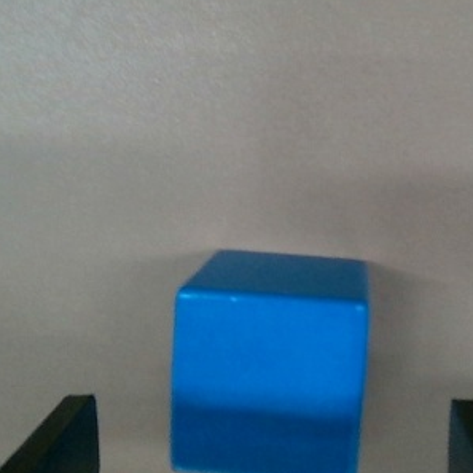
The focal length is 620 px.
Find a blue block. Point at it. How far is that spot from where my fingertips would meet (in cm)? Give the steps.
Where the fingertips would meet: at (280, 416), depth ~ 16.4 cm
Blue block: at (271, 365), depth ~ 15.6 cm
Ahead = object depth - fingertip depth = 15.6 - 16.4 = -0.8 cm
Right of the fingertips ~ -0.2 cm
Down from the fingertips ~ -1.6 cm
Straight-line distance = sqrt(ahead**2 + right**2 + down**2) = sqrt((-0.8)**2 + (-0.2)**2 + (-1.6)**2) = 1.8 cm
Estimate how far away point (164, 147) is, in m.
0.196
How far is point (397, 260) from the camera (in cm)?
19.5
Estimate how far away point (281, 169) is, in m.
0.194
